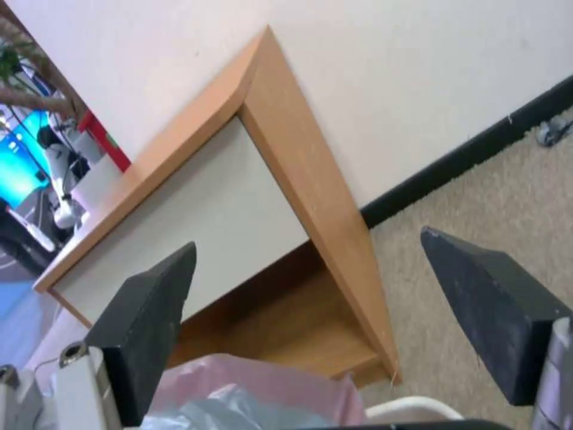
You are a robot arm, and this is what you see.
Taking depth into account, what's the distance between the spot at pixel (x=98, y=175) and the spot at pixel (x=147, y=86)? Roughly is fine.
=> About 50 cm apart.
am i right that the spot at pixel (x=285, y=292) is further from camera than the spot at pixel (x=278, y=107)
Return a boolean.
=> True
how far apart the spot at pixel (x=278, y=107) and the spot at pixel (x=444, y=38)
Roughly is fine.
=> Roughly 40 cm in a straight line.
